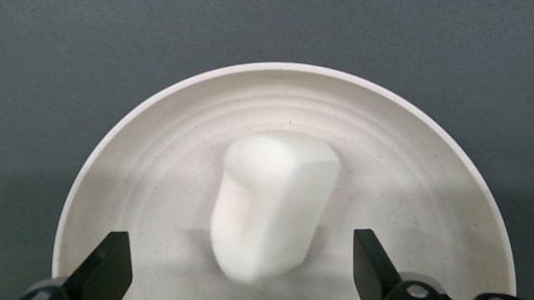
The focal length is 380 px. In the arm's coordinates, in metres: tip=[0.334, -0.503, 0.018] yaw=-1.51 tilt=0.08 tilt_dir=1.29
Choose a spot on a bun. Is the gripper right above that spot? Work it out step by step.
Bun: pixel (272, 207)
Going straight down, the gripper lands at: (247, 243)
Gap right in the image ≈ 0.012 m
Gap up in the image ≈ 0.017 m
Image right, in the arm's axes = (cos(yaw), sin(yaw)) = (cos(-1.51), sin(-1.51)) = (0.061, -0.998)
Image up, in the arm's axes = (-sin(yaw), cos(yaw)) = (0.998, 0.061)
Move = gap right × image right + gap up × image up = 0.012 × (0.061, -0.998) + 0.017 × (0.998, 0.061) = (0.018, -0.011) m
Target = tip + move = (0.334, -0.503) + (0.018, -0.011) = (0.352, -0.514) m
Length of the move = √(0.018² + (-0.011)²) = 0.021 m
Lined up (within 0.02 m)? 0.021 ≥ 0.02, so no
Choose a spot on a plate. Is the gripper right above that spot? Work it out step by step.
Plate: pixel (146, 157)
Going straight down, the gripper lands at: (247, 243)
Gap right in the image ≈ -0.048 m
Gap up in the image ≈ 0.040 m
Image right, in the arm's axes = (cos(yaw), sin(yaw)) = (cos(-1.51), sin(-1.51)) = (0.061, -0.998)
Image up, in the arm's axes = (-sin(yaw), cos(yaw)) = (0.998, 0.061)
Move = gap right × image right + gap up × image up = -0.048 × (0.061, -0.998) + 0.040 × (0.998, 0.061) = (0.037, 0.050) m
Target = tip + move = (0.334, -0.503) + (0.037, 0.050) = (0.371, -0.453) m
Length of the move = √(0.037² + 0.050²) = 0.062 m
Lined up (within 0.02 m)? 0.062 ≥ 0.02, so no
